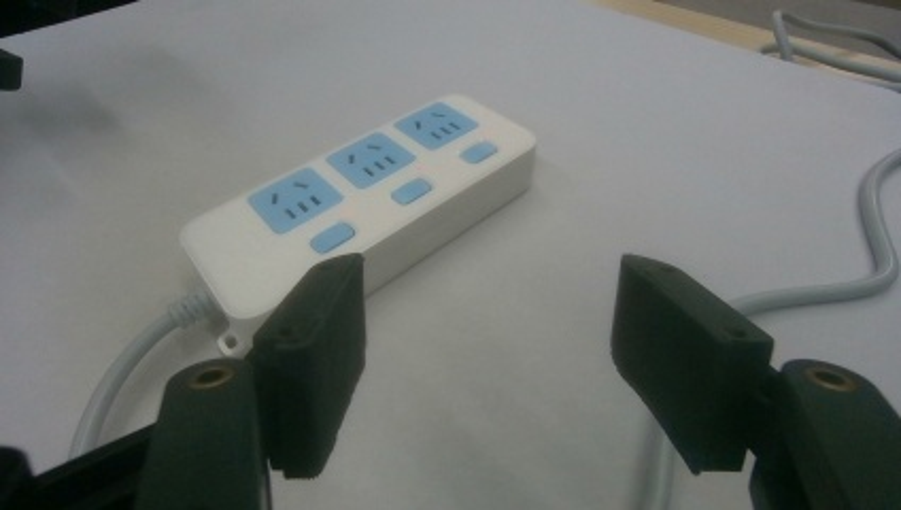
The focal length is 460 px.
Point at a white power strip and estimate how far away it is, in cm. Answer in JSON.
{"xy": [385, 196], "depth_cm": 20.8}
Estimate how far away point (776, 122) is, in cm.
28.3
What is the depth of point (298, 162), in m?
0.278
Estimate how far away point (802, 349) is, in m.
0.181
